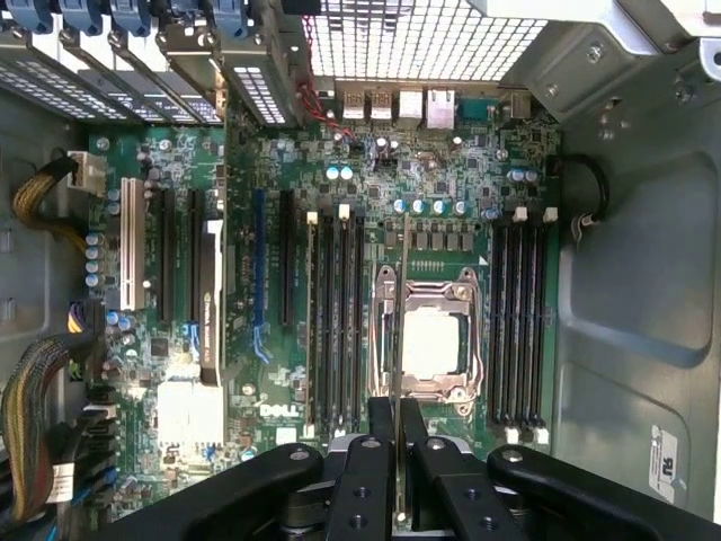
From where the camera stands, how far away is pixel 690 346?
0.605ft

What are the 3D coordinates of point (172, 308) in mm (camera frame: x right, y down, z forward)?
(-128, 22, 302)

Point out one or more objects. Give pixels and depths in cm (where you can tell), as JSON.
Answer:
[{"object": "processor socket", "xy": [435, 344], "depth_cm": 29.9}, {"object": "ram", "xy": [401, 294]}]

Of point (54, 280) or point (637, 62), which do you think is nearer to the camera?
point (637, 62)

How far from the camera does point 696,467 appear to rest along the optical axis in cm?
17.6

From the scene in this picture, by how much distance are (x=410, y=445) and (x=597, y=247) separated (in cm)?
21.1

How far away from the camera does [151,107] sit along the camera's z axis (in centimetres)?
26.7

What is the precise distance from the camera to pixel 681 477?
0.611 ft

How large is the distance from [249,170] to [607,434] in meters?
0.257

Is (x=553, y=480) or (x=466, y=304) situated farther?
(x=466, y=304)

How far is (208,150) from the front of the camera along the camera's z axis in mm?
300

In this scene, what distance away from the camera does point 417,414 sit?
13.4cm

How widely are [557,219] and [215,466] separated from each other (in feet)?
0.935

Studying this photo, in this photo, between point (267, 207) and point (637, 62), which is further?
point (267, 207)

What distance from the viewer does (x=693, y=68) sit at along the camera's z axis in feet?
0.532

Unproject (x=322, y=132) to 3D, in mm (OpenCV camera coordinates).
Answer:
(-25, -97, 300)

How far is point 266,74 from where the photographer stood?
8.35 inches

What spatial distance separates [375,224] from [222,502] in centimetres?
23.7
